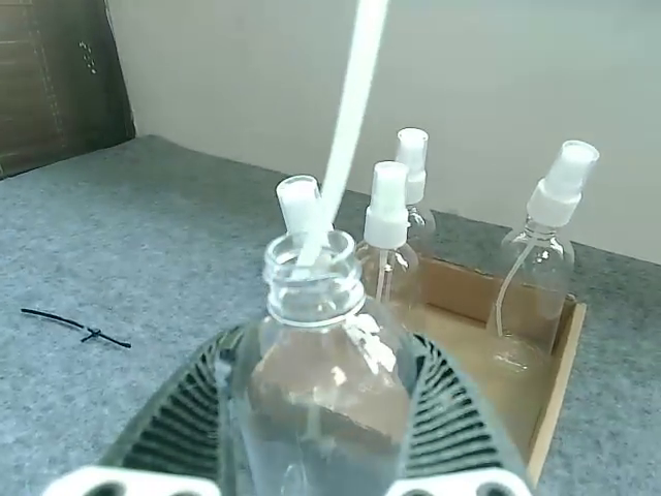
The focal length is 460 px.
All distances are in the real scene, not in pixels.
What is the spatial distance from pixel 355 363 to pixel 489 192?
0.404 metres

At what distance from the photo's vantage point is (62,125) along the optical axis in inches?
26.17

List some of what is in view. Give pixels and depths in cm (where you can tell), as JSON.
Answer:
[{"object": "box", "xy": [566, 347], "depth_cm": 26.4}, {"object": "bottle", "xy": [315, 393], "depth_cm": 9.8}, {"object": "tube", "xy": [349, 123]}]

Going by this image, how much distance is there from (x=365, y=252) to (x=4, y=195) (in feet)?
1.684

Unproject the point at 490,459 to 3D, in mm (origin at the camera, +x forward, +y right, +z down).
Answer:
(80, 25, 36)

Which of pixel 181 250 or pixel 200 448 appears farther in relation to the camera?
pixel 181 250

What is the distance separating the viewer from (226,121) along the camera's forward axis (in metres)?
0.622

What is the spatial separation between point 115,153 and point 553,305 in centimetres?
62.0

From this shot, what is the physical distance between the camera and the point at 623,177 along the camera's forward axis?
398 millimetres

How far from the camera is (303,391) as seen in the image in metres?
0.099

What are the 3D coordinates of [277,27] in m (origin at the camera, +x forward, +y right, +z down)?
(0.517, -0.071, -0.245)

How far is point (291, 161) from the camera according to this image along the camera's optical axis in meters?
0.592

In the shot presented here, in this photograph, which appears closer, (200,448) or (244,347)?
(200,448)

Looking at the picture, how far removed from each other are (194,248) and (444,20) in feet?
1.020

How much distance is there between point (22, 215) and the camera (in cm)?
50.8

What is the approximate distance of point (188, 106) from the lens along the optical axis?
65.1cm

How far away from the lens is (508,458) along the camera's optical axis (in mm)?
80

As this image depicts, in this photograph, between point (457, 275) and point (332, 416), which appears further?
point (457, 275)
